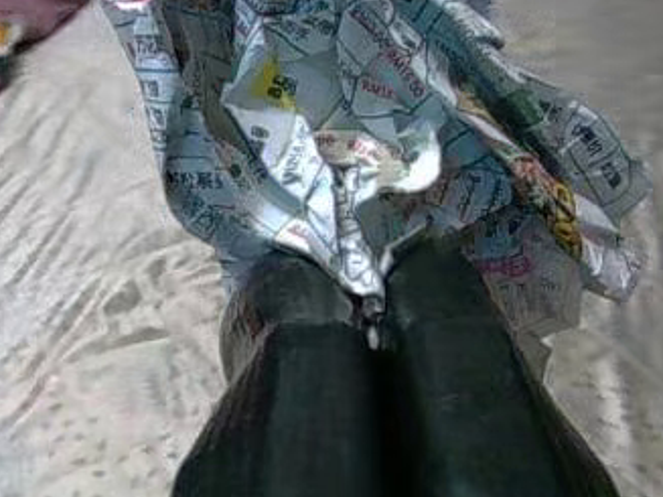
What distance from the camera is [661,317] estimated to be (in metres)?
0.70

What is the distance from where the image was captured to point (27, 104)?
0.90 metres

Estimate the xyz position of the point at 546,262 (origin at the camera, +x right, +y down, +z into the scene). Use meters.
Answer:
(0.028, 0.002, 0.109)

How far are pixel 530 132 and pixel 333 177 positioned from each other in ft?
0.10

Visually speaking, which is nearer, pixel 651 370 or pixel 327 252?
pixel 327 252

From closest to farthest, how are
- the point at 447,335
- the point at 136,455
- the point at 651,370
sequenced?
the point at 447,335 → the point at 136,455 → the point at 651,370

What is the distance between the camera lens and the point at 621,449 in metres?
0.58

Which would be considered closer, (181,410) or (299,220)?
(299,220)

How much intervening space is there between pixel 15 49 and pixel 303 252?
980 mm

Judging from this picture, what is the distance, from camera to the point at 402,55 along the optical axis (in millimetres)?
103

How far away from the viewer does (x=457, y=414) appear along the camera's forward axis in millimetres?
67

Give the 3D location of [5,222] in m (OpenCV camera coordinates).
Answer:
(-0.295, -0.024, 0.733)

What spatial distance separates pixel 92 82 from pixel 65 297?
0.36 m

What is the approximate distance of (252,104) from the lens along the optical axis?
0.11 m

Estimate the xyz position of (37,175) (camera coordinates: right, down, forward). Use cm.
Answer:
(-28.7, -7.1, 79.1)

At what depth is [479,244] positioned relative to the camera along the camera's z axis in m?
0.11

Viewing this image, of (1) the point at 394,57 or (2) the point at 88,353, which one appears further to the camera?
(2) the point at 88,353

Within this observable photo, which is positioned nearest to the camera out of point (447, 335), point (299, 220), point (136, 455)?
point (447, 335)

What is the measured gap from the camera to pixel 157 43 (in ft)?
0.33

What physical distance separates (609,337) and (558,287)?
1.956 ft

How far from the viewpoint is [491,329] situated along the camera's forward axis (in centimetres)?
7.6

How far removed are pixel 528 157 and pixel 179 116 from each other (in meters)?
0.04

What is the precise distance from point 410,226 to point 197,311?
1.884ft
